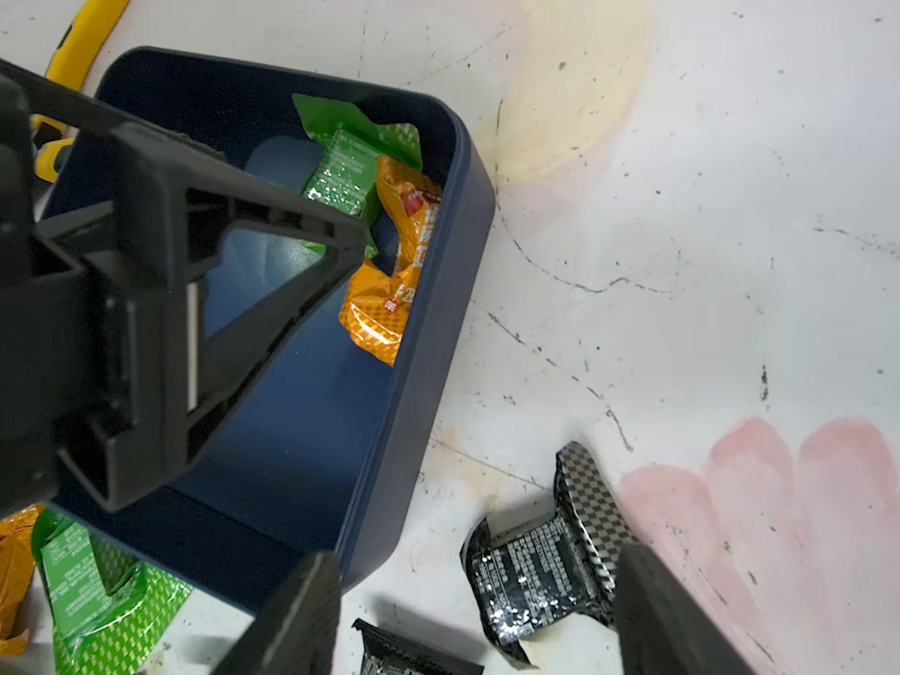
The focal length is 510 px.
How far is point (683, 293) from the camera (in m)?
0.22
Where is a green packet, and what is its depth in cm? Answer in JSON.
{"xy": [351, 158], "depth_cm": 24.1}
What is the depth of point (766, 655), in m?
0.18
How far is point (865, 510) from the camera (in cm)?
18.7
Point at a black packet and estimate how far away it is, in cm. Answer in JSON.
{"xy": [537, 575], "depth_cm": 19.1}
